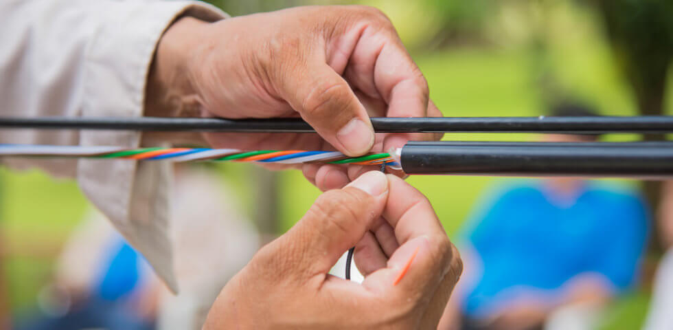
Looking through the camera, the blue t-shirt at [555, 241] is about 6.8 ft away.
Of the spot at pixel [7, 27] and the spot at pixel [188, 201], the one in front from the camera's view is the spot at pixel [7, 27].
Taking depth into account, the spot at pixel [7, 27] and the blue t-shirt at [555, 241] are 4.7 ft apart.
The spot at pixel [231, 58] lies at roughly 2.9 ft from the camera.
